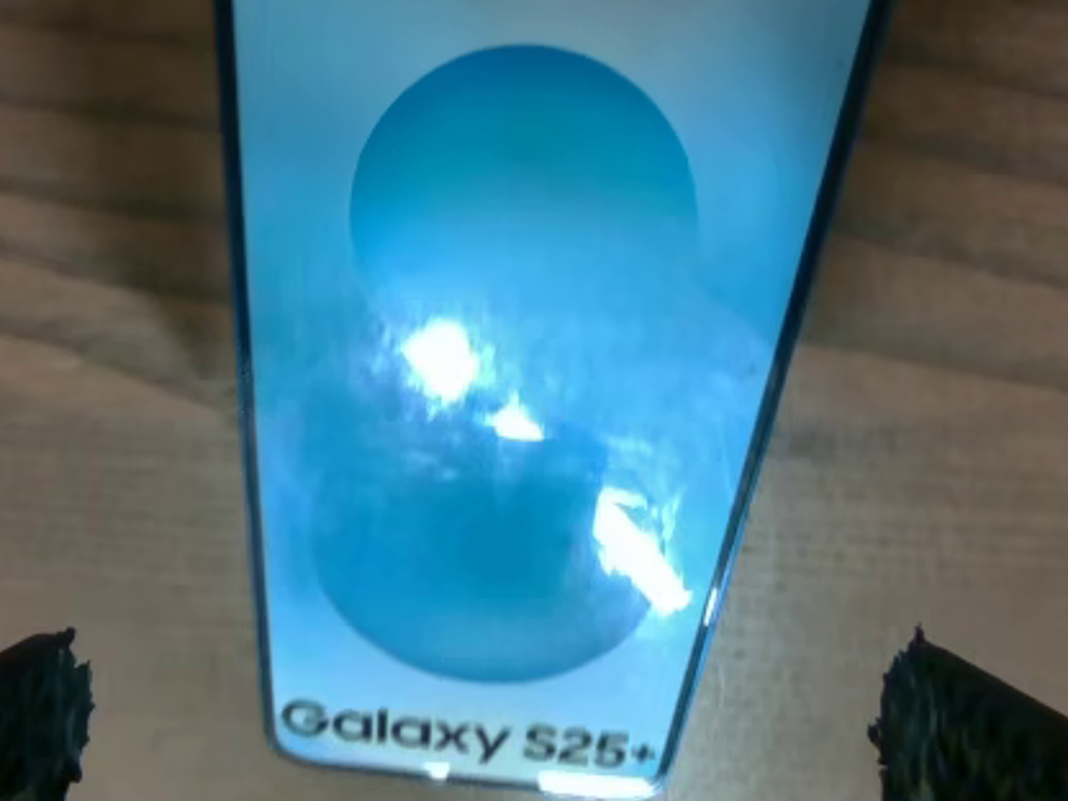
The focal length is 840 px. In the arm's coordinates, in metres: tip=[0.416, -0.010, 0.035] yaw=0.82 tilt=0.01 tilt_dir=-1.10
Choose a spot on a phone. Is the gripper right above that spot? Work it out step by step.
Phone: at (542, 106)
Going straight down, the gripper lands at: (483, 519)
Offset right in the image ≈ 0.006 m
Offset up in the image ≈ 0.059 m
Image right, in the arm's axes = (cos(yaw), sin(yaw)) = (cos(0.82), sin(0.82)) = (0.682, 0.731)
Image up, in the arm's axes = (-sin(yaw), cos(yaw)) = (-0.731, 0.682)
Move = offset right · image right + offset up · image up = 0.006 · (0.682, 0.731) + 0.059 · (-0.731, 0.682) = (-0.039, 0.045) m
Target = tip + move = (0.416, -0.010) + (-0.039, 0.045) = (0.377, 0.035) m
Length of the move = √((-0.039)² + 0.045²) = 0.060 m
Lined up (within 0.02 m)? 0.060 ≥ 0.02, so no
